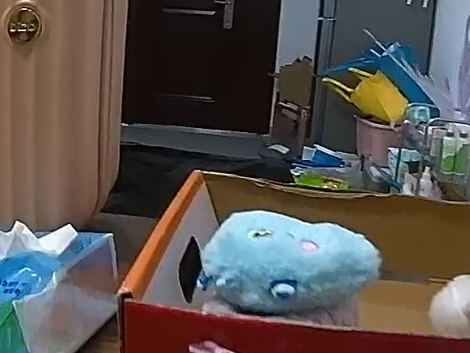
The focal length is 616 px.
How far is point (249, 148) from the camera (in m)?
4.396
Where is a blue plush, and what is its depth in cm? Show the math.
Pixel: (287, 258)
Edges: (200, 256), (379, 276)
Span in pixels = √((379 − 200)² + (276 − 256)²) = 180 px
Physical span ≈ 8.8 cm
Depth = focal length × physical span / span in pixels = 616 × 8.8 / 180 = 30.1 cm
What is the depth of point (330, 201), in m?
0.461
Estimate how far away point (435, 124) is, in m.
1.895
